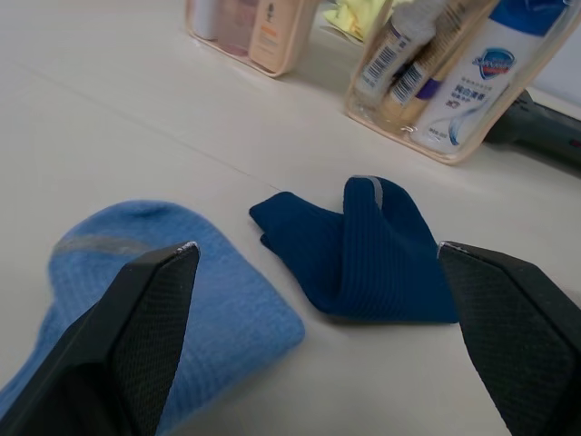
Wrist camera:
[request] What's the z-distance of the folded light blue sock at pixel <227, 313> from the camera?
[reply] About 141mm from the camera.
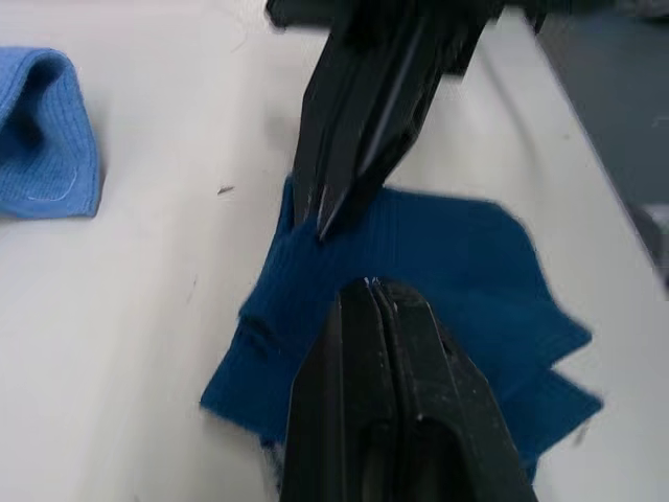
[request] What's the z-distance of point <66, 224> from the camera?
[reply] About 161mm from the camera.
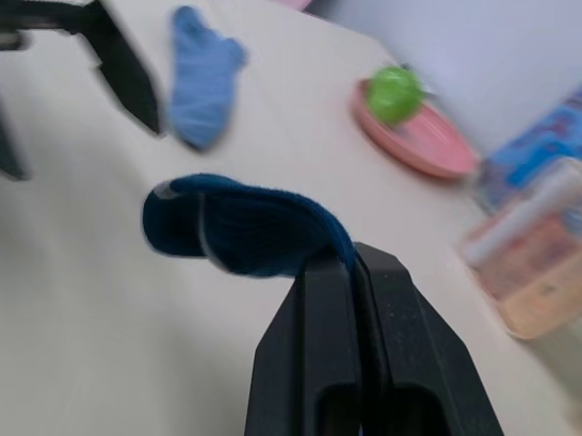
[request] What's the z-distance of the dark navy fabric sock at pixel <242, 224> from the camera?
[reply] About 111mm from the camera.
